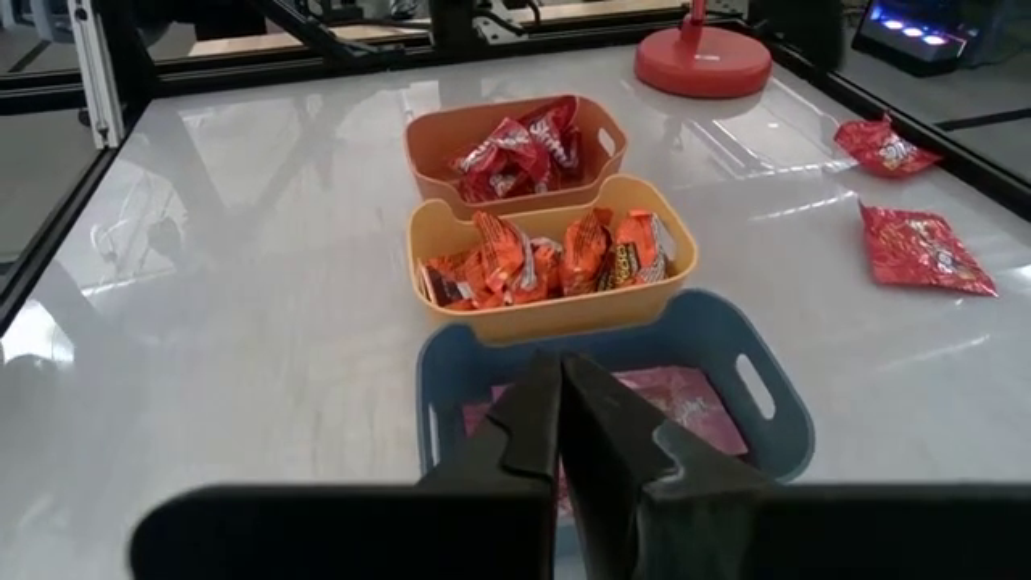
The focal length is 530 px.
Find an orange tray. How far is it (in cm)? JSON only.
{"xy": [442, 134], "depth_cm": 41.1}
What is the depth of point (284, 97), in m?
0.582
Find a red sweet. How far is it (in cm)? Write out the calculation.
Location: (886, 153)
Opposite edges: (849, 122), (916, 173)
Size in pixels = sqrt((916 - 849)^2 + (173 - 122)^2) = 84 px
Physical size: about 6.8 cm
Depth = focal length * physical size / size in pixels = 530 * 6.8 / 84 = 42.9 cm
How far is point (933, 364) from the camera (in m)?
0.299
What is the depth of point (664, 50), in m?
0.580
